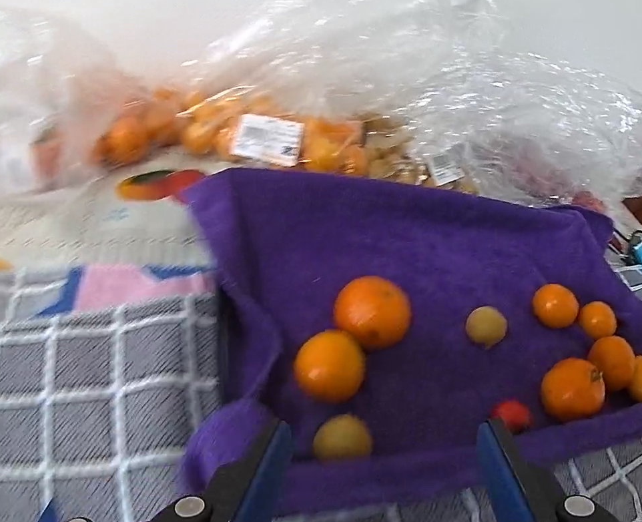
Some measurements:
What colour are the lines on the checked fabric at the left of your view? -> The lines on the checked fabric are white.
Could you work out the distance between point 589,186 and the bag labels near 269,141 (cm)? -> Approximately 39.0 centimetres
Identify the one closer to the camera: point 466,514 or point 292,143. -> Point 466,514
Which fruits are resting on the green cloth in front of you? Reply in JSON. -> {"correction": "The cloth is purple, not green", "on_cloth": "several orange citrus fruits, small yellowish-brown round fruits and a small red one"}
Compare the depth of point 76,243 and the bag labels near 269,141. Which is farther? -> The bag labels near 269,141
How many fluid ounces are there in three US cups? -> Three US cups hold 24 US fluid ounces.
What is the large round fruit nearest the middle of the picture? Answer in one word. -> Orange
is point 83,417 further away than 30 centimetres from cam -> No
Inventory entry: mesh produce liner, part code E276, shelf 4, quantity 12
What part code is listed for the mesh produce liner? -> Part code E276
